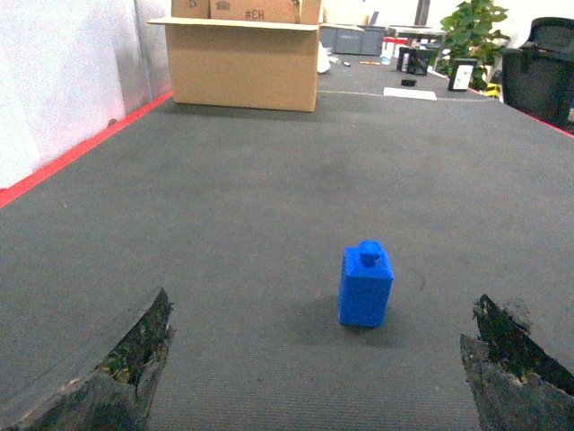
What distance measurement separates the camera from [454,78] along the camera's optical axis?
5.193 feet

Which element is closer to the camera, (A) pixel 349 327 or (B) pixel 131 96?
(A) pixel 349 327

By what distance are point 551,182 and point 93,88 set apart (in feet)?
3.525

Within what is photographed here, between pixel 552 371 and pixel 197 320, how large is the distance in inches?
14.14

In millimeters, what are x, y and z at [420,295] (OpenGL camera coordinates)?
(149, -85, -432)

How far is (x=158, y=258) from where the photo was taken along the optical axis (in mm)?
477

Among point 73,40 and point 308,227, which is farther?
point 73,40

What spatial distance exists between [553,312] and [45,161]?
91.0 cm

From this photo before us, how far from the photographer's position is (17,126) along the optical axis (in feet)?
2.199

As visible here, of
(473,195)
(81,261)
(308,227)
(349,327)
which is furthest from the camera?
(473,195)

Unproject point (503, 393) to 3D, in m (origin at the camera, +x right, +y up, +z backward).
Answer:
(0.049, -0.040, -0.084)

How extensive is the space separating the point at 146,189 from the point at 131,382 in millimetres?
623

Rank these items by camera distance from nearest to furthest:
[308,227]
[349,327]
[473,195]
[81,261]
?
[349,327]
[81,261]
[308,227]
[473,195]

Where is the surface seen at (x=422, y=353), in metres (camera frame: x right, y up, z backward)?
(0.128, -0.129, -0.362)

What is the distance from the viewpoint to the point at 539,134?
1.081 m

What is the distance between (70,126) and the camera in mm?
814

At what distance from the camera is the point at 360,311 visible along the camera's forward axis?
37.7 cm

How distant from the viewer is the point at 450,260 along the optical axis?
0.497 m

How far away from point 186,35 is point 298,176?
0.647 meters

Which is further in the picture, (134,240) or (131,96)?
(131,96)

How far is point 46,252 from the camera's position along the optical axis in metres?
0.477

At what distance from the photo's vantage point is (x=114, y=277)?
44.1 cm

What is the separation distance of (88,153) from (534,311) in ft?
2.781
